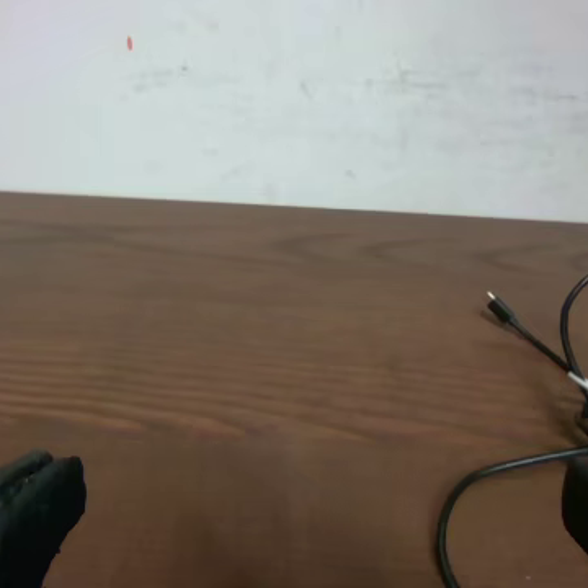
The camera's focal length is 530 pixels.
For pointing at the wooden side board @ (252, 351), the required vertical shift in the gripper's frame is down.
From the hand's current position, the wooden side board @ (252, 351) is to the left.
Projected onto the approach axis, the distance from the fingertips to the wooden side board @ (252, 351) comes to 257 millimetres.
